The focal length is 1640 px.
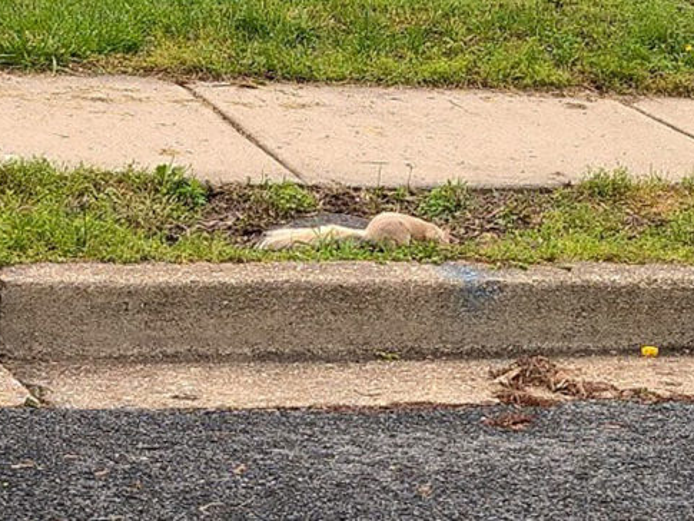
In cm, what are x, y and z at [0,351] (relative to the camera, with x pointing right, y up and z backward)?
(-86, -23, -409)

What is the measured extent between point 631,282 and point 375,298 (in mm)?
723

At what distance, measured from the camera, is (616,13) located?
24.7 ft

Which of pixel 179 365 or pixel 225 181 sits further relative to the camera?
pixel 225 181

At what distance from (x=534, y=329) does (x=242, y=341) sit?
31.4 inches

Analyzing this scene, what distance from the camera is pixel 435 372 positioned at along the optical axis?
4.26 meters

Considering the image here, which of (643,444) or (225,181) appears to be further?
(225,181)

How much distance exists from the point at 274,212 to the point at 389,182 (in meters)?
0.50

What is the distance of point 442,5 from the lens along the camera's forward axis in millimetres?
7334

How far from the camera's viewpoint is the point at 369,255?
177 inches

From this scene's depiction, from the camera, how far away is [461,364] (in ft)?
14.3

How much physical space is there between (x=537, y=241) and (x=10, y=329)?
1.56 metres

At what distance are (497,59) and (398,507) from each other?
3.67 m

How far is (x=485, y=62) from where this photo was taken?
674cm

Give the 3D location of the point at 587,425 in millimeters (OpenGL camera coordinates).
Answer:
(573, -394, -3909)

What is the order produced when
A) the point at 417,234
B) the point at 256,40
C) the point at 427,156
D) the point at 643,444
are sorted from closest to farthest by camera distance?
the point at 643,444 → the point at 417,234 → the point at 427,156 → the point at 256,40

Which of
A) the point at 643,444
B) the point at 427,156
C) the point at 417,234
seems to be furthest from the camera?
the point at 427,156

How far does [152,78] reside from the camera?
6310mm

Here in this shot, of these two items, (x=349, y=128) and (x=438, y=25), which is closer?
(x=349, y=128)

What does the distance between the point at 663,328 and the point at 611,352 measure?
0.16m

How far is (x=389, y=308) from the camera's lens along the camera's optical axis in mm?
4319

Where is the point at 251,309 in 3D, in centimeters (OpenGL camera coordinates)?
(-25, -13, -423)

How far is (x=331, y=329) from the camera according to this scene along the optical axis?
4286 mm
